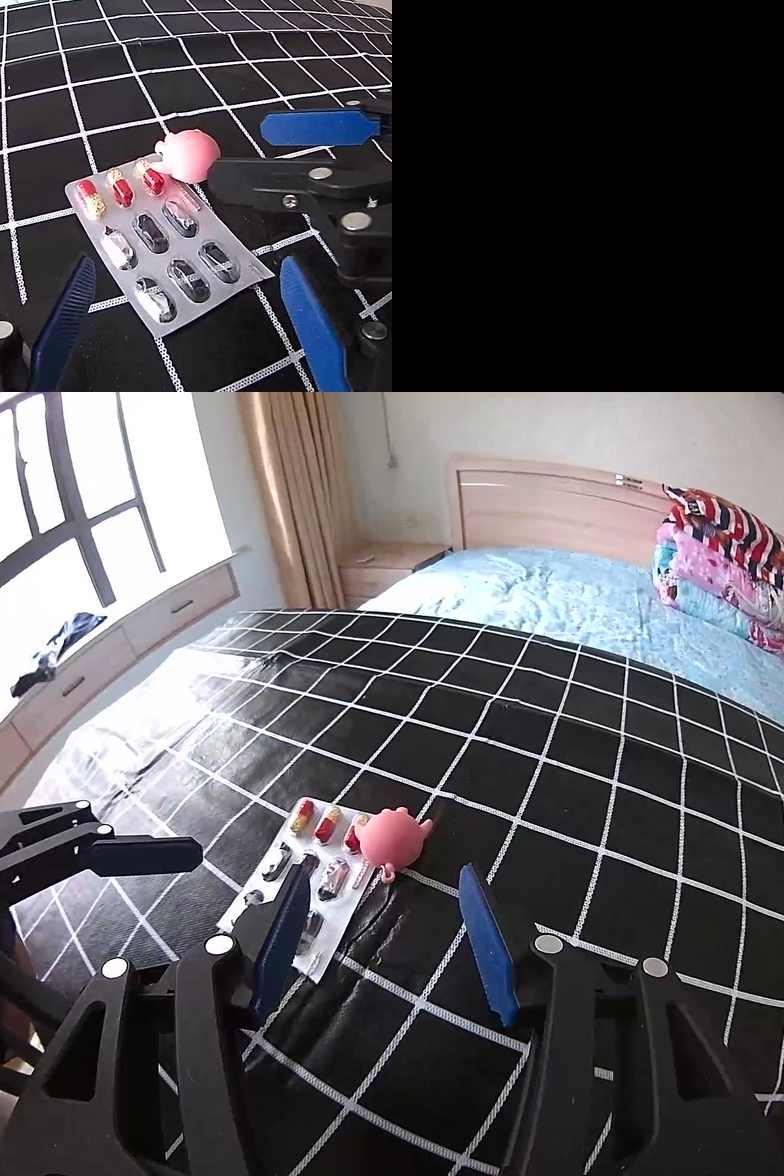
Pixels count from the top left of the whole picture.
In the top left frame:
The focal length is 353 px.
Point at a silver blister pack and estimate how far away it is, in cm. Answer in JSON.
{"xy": [168, 245], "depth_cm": 15.5}
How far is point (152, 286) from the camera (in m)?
0.140
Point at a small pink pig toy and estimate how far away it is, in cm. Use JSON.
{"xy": [189, 156], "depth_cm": 17.0}
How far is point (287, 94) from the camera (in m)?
0.253
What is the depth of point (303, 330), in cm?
8.9
